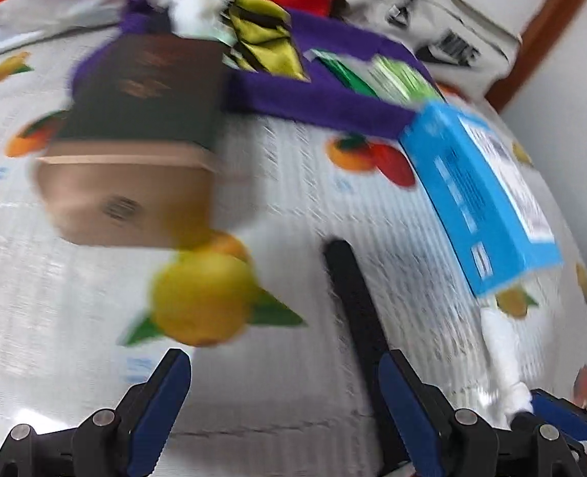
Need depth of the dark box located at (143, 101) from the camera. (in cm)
11.5 centimetres.
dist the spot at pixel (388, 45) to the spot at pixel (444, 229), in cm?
28.8 centimetres.
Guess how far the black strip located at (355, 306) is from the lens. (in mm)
164 millimetres.
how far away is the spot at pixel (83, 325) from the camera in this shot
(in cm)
11.6 centimetres.
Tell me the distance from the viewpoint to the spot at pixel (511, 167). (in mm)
215 millimetres.
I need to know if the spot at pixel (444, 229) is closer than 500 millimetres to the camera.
Yes.
